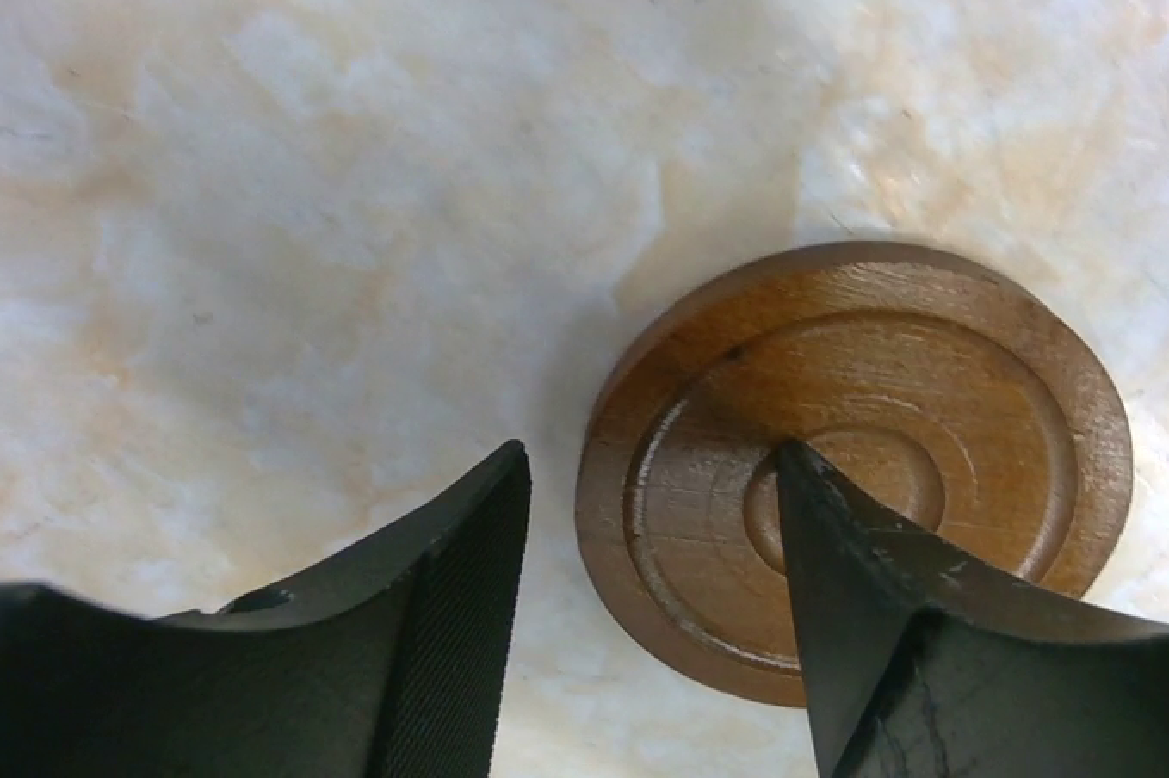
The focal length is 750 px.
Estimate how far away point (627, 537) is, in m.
0.158
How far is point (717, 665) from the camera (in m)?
0.172
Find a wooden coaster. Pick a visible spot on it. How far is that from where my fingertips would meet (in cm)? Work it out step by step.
Where the fingertips would meet: pixel (652, 461), depth ≈ 14.9 cm
Wooden coaster: pixel (870, 348), depth ≈ 13.7 cm
Ahead = object depth − fingertip depth = 13.7 − 14.9 = -1.2 cm
Right of the fingertips ≈ 4.0 cm
Down from the fingertips ≈ -2.2 cm
Total distance = √(ahead² + right² + down²) = √((-1.2)² + 4.0² + (-2.2)²) = 4.7 cm
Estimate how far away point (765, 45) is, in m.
0.121
